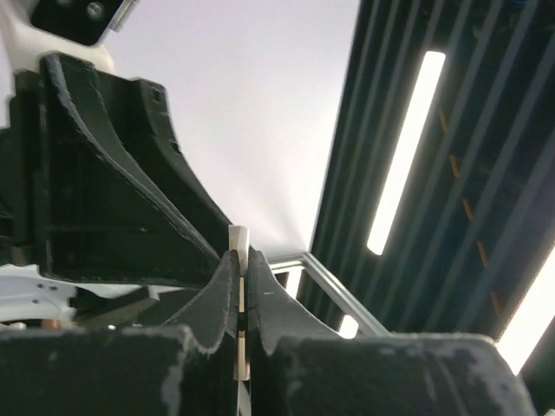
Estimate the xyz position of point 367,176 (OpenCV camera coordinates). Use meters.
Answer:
(0.654, -0.233, 2.825)

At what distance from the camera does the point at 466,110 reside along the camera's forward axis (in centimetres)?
218.3

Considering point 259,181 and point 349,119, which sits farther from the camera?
point 349,119

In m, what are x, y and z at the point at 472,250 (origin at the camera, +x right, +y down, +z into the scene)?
(1.125, 0.245, 2.260)

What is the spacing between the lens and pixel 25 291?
1.341 feet

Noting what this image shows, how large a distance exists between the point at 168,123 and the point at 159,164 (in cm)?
3.1

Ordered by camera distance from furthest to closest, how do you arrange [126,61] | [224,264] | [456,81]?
[456,81] > [126,61] > [224,264]

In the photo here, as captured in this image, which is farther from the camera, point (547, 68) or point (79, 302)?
point (547, 68)

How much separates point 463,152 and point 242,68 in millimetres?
1965

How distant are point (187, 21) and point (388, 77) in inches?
88.23

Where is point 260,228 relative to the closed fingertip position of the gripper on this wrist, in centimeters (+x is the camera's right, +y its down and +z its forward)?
(-3.1, 3.2, 79.9)

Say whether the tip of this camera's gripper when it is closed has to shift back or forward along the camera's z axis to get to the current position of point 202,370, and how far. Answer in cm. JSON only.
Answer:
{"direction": "back", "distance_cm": 10.5}

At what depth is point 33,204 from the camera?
6.40 inches

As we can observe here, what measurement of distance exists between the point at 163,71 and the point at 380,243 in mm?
2345

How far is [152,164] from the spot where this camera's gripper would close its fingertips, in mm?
78

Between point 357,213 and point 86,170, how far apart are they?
287.8 cm

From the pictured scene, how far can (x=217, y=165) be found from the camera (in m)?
0.81

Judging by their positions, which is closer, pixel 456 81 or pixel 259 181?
pixel 259 181

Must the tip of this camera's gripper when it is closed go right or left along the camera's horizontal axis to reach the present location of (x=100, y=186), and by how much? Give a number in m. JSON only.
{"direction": "left", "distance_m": 0.067}

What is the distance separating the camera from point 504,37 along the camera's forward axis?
2050 mm

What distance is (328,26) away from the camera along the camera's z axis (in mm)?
784

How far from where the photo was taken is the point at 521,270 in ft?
6.80

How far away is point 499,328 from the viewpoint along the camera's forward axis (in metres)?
2.16

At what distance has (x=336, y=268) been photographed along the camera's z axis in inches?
125.81

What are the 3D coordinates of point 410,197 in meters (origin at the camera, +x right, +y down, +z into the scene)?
(0.884, -0.072, 2.583)

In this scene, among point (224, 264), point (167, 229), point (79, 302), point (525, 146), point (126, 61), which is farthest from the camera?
point (525, 146)

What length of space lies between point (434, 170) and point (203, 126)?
1.94 metres
